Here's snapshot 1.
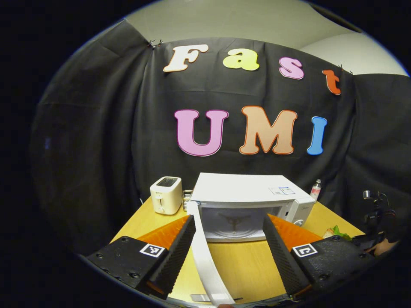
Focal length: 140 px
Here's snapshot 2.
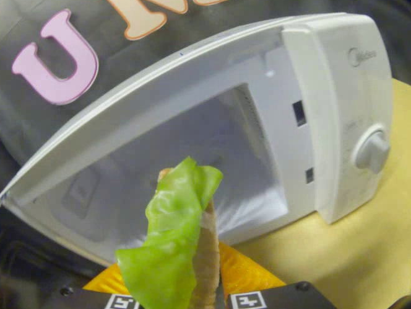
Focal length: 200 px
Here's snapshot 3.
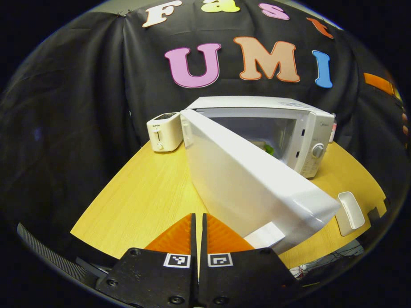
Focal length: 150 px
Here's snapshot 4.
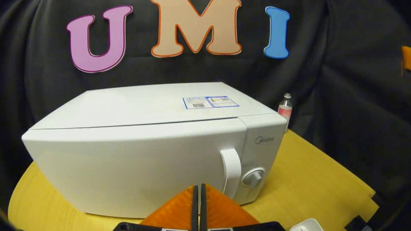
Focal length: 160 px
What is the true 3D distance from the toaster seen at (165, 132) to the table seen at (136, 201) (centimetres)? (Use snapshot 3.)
It's about 32.1 cm.
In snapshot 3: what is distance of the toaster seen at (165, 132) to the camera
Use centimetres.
Close to 54.5 cm.
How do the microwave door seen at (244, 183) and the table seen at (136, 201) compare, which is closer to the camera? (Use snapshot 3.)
The microwave door is nearer the lens.
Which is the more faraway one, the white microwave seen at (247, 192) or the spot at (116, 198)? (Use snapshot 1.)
the spot at (116, 198)
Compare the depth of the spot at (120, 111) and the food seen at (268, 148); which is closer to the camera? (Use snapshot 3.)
It looks like the food seen at (268, 148) is nearer.
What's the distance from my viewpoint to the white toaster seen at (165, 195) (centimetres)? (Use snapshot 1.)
Approximately 55.3 cm.
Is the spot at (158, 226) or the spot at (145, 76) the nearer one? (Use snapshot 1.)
That would be the spot at (158, 226).
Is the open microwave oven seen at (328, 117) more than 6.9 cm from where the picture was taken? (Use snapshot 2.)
Yes.
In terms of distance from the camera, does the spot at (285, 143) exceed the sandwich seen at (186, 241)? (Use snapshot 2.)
Yes.
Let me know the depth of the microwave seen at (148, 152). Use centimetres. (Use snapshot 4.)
16.5 cm.
